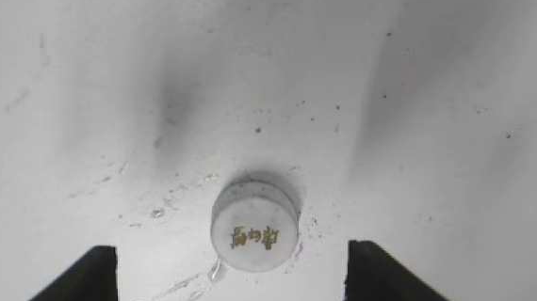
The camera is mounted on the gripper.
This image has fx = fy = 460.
width across the cap	3 cm
lens-to-cap distance	15 cm
